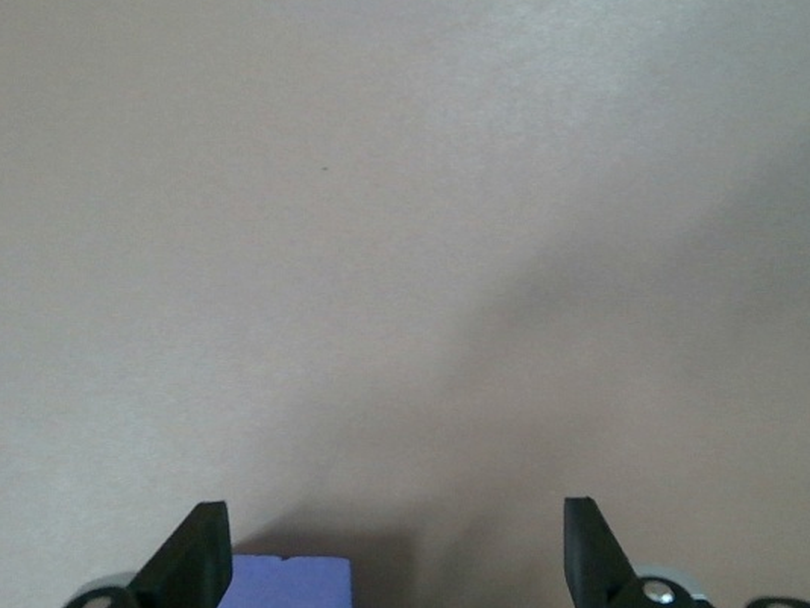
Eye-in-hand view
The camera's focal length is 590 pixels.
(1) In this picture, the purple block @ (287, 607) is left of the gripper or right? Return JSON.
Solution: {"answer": "left"}
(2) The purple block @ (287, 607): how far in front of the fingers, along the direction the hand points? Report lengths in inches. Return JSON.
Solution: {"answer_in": 1.9}
